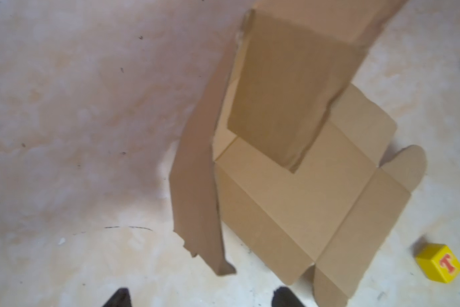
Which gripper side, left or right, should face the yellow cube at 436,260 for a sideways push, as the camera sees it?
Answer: Right.
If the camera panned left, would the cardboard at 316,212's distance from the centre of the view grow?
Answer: Yes.
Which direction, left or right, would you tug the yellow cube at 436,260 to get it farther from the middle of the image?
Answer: Right.
